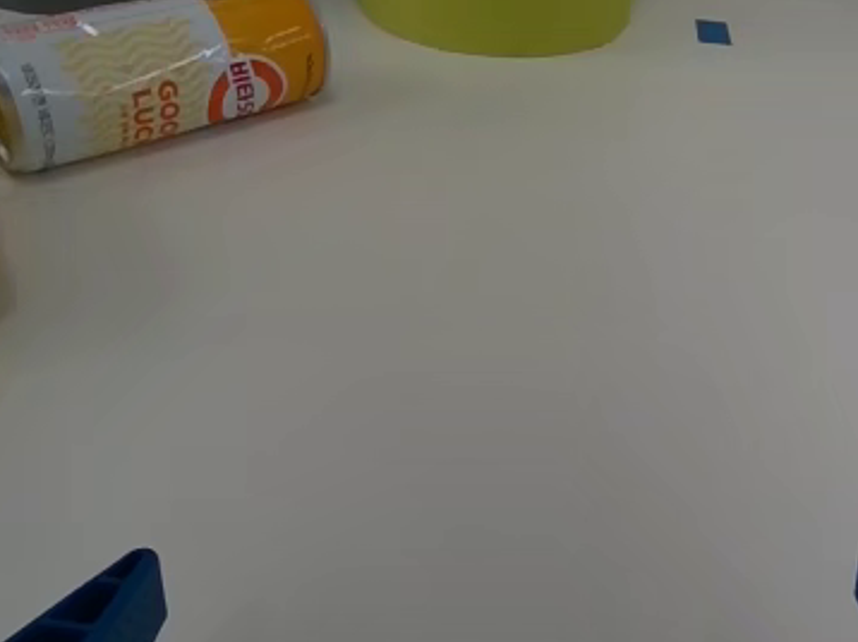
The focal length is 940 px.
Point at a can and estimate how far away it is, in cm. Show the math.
Pixel: (49, 92)
Edge pixels: (132, 5), (165, 138)
Apparent size = sqrt((165 - 132)^2 + (138 - 5)^2) = 137 px
True size ≈ 5.1 cm
Distance = focal length * true size / apparent size = 940 * 5.1 / 137 = 35.0 cm
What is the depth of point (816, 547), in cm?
23.8
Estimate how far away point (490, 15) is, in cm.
47.2
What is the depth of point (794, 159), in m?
0.416
